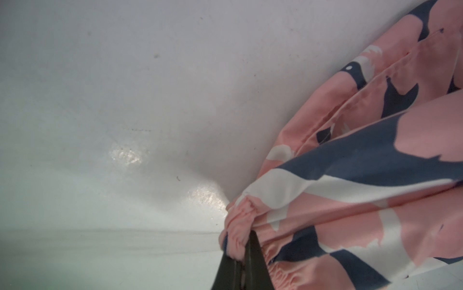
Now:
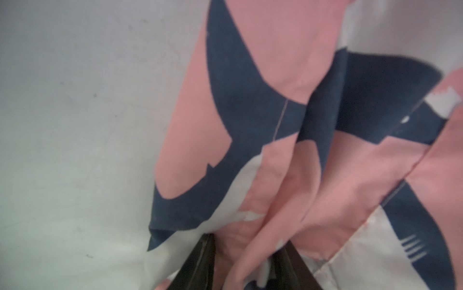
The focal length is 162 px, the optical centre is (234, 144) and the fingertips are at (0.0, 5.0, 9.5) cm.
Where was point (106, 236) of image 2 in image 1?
[201, 167]
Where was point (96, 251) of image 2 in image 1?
[186, 177]
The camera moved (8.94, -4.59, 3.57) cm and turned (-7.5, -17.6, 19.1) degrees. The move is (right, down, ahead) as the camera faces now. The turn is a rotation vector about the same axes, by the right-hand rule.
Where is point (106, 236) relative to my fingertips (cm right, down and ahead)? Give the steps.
Match in image 1: (201, 167)
Lens distortion: small
Without the rotation = (201, 167) rotated by (7.5, 17.6, -19.1) degrees = (256, 147)
Disparity in x = 256 - 106 = 150 px
Pixels from centre = 256 - 234 = 22 px
Depth = (focal length · move right - pixels from centre · move ahead) / disparity = (162 · 8.94 - 22 · 3.57) / 150 = (1448.28 - 78.54) / 150 = 1369.74 / 150 = 9.1 cm
Right of the camera ≈ -7.3 cm
Down from the camera ≈ 4.9 cm
From the fingertips = (right, down, depth) - fingertips = (-7.3, 4.9, 9.1) - (0.0, 5.0, 9.5) = (-7.3, -0.1, -0.4) cm
Would closing now pinch that exact spot? no
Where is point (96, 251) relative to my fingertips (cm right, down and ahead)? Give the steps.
Match in image 1: (186, 177)
Lens distortion: small
Without the rotation = (186, 177) rotated by (7.5, 17.6, -19.1) degrees = (246, 160)
Disparity in x = 246 - 96 = 150 px
Pixels from centre = 246 - 234 = 12 px
Depth = (focal length · move right - pixels from centre · move ahead) / disparity = (162 · 8.94 - 12 · 3.57) / 150 = (1448.28 - 42.84) / 150 = 1405.44 / 150 = 9.4 cm
Right of the camera ≈ -8.1 cm
Down from the camera ≈ 5.8 cm
From the fingertips = (right, down, depth) - fingertips = (-8.1, 5.8, 9.4) - (0.0, 5.0, 9.5) = (-8.1, 0.8, -0.1) cm
Would closing now pinch that exact spot? no
